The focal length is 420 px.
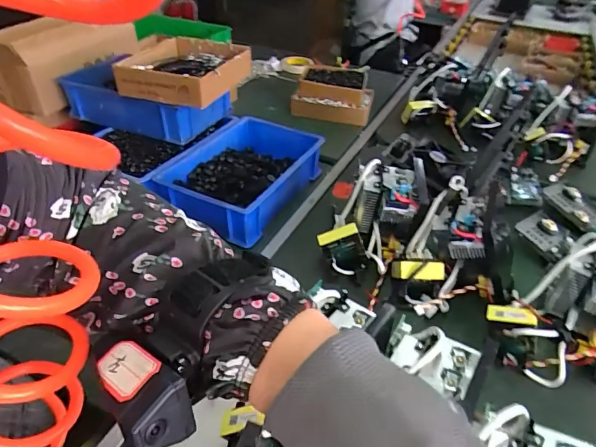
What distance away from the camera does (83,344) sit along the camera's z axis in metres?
0.251

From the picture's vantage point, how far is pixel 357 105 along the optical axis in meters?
1.159

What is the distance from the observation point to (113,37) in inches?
42.72

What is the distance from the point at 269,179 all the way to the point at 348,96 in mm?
462

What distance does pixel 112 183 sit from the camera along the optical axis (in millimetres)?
274

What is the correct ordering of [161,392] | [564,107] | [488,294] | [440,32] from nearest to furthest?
[161,392], [488,294], [564,107], [440,32]

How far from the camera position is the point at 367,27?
222.7cm

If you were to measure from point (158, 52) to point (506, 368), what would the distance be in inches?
38.44

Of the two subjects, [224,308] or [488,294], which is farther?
[488,294]

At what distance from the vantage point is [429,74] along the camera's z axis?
1.197m

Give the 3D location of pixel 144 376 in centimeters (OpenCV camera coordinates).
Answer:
(-7.3, 7.3, 20.5)

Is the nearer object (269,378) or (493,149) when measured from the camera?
(269,378)

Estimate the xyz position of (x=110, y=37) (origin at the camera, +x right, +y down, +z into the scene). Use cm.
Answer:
(-47.6, -47.1, 109.5)

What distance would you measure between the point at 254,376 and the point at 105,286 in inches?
4.18

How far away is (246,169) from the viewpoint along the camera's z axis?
2.818 ft

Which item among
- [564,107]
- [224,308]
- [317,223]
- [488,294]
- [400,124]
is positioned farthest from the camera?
[400,124]

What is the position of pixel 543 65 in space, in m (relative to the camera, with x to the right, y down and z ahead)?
(1.221, -0.787, 2.061)

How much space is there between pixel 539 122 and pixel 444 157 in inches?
16.59

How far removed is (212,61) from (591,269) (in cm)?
77.4

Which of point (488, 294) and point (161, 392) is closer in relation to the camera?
point (161, 392)

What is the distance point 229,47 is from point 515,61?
6.043ft

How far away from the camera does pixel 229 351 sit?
20.4cm

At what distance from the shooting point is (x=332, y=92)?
1.160m
